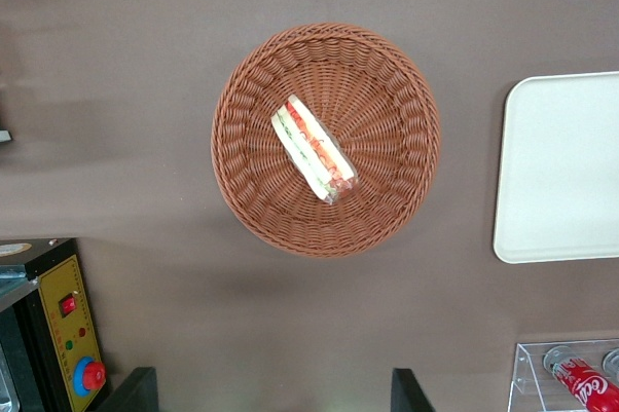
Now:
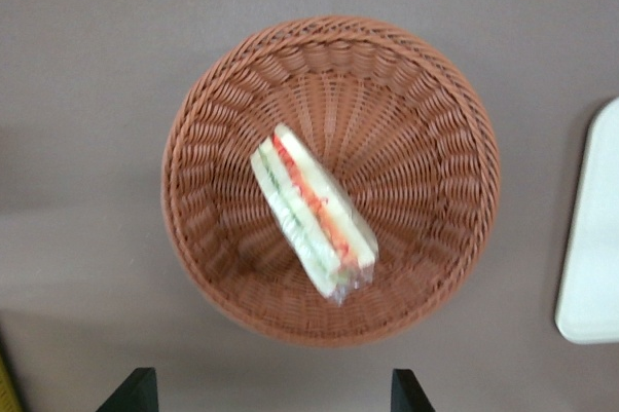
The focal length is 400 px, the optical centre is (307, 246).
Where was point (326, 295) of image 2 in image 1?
[322, 198]
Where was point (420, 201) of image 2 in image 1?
[389, 153]
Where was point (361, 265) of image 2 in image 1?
[345, 178]
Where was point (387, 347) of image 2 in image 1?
[368, 269]
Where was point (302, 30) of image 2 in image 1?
[307, 31]
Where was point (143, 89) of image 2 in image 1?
[197, 73]
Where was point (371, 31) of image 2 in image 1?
[351, 32]
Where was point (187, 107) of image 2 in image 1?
[232, 81]
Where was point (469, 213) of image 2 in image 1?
[421, 158]
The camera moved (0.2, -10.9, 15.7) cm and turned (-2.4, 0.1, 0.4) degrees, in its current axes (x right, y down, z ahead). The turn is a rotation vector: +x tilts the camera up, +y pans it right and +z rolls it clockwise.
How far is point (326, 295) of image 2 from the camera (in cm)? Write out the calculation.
Same point in image 1: (322, 198)
Lens distortion: small
Without the rotation = (322, 198) rotated by (2.4, -0.1, -0.4) degrees = (321, 181)
Shift in y = 181 - 295 = -114 px
Pixels from centre = 181 - 246 = -65 px
Depth = (focal length × move down - pixels from centre × move ahead) / shift = (400 × (-10.9) - (-65) × 15.7) / (-114) = (-4360 - (-1020.5)) / (-114) = -3339.5 / (-114) = 29.3 cm
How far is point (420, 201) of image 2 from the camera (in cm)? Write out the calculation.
Same point in image 1: (389, 153)
Lens distortion: small
Without the rotation = (389, 153) rotated by (2.4, -0.1, -0.4) degrees = (388, 135)
Shift in y = 135 - 201 = -66 px
Pixels from centre = 135 - 246 = -111 px
Depth = (focal length × move down - pixels from centre × move ahead) / shift = (400 × (-10.9) - (-111) × 15.7) / (-66) = (-4360 - (-1742.7)) / (-66) = -2617.3 / (-66) = 39.7 cm
